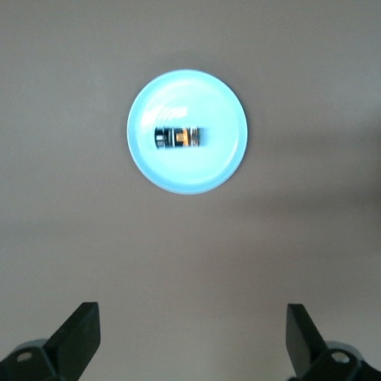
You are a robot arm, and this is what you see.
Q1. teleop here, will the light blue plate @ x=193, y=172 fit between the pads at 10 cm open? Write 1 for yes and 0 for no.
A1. 0

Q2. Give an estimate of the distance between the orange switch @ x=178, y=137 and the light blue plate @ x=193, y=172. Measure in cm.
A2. Roughly 6 cm

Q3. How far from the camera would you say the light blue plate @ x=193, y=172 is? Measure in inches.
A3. Roughly 20 in

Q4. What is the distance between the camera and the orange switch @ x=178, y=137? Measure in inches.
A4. Roughly 19 in

